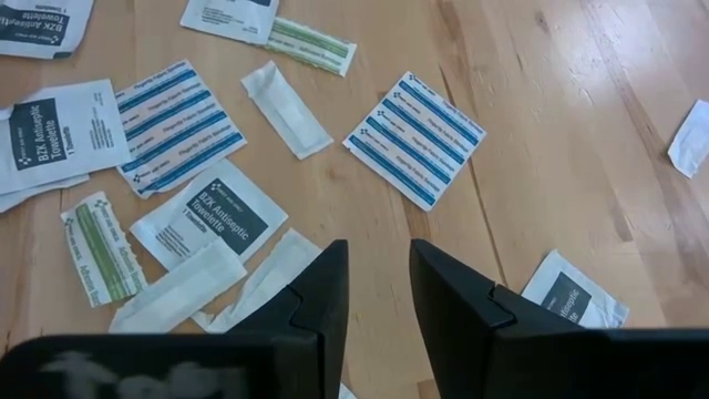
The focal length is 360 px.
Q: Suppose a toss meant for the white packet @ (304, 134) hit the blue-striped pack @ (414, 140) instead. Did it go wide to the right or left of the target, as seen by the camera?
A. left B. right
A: B
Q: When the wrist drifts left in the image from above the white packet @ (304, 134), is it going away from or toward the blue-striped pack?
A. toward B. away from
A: B
